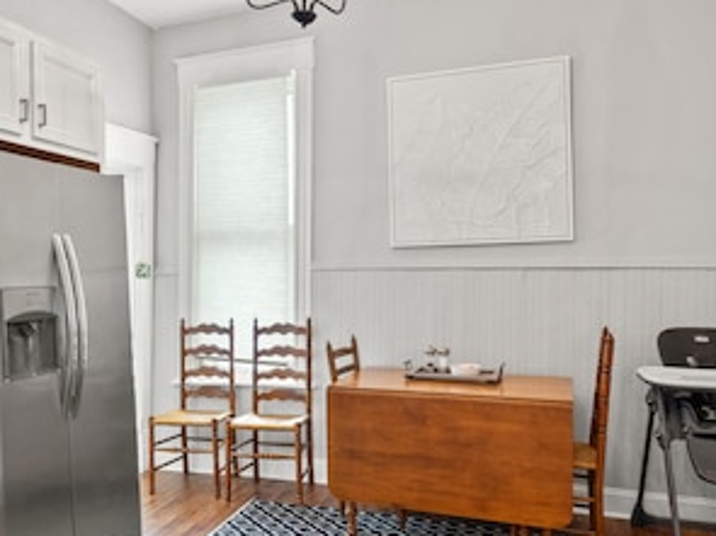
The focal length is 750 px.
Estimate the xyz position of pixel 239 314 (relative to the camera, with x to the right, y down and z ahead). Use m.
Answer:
(-0.72, 0.28, 4.45)

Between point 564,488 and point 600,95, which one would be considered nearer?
point 564,488

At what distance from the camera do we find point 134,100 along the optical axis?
449 centimetres

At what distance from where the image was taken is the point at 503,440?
3.11 metres

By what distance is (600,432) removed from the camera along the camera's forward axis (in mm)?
3182

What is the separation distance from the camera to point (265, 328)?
430 centimetres

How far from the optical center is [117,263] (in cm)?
286

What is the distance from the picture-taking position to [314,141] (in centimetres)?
434

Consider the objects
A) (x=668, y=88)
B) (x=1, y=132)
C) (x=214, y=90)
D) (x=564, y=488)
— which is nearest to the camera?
(x=1, y=132)

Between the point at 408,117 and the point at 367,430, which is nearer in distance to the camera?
the point at 367,430

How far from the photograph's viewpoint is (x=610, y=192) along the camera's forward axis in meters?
3.87

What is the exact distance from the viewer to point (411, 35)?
4.18 meters

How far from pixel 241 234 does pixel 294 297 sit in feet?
1.66

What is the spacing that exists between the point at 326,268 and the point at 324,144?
2.33 feet

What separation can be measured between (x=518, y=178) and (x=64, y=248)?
7.78 feet

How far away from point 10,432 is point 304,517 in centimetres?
182

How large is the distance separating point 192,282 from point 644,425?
8.51ft

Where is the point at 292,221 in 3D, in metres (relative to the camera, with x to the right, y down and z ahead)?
(-0.39, -0.27, 4.35)

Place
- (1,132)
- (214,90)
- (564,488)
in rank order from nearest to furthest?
(1,132) < (564,488) < (214,90)

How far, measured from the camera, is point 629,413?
3.84m

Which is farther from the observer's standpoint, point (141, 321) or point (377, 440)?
point (141, 321)

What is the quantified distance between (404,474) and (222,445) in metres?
1.65

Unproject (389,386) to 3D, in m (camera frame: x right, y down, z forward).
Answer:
(0.13, 0.53, 3.37)
